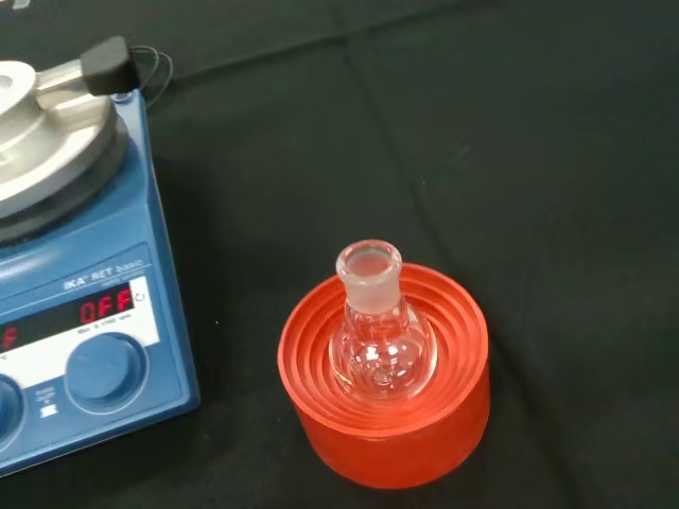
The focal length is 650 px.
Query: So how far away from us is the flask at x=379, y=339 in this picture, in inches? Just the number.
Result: 11.0
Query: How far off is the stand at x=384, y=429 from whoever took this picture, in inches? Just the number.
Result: 10.3
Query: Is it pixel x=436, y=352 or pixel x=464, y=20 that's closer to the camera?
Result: pixel x=436, y=352
